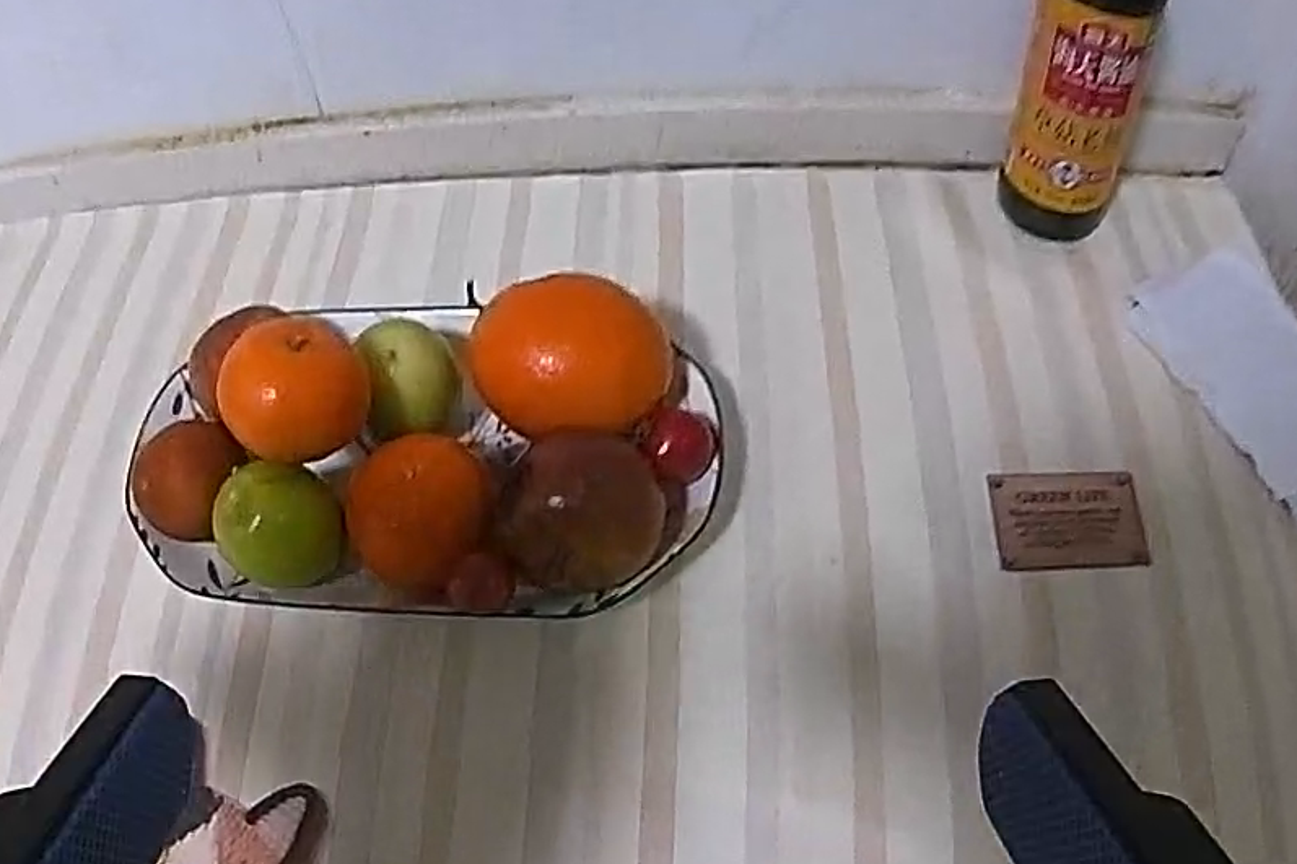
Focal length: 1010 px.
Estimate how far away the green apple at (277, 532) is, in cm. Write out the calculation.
True span ≈ 5.0 cm
Endpoints: (277, 464), (277, 588)
Apparent span = 588 − 464 = 124 px
Distance = focal length × true span / apparent span = 1010 × 5.0 / 124 = 40.7 cm
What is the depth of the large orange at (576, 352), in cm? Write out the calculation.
True span ≈ 8.4 cm
Endpoints: (469, 359), (671, 347)
Apparent span = √((671 − 469)² + (359 − 347)²) = 202 px
Distance = focal length × true span / apparent span = 1010 × 8.4 / 202 = 42.0 cm
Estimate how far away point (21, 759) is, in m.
0.395
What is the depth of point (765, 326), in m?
0.491
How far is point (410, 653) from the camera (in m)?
0.413
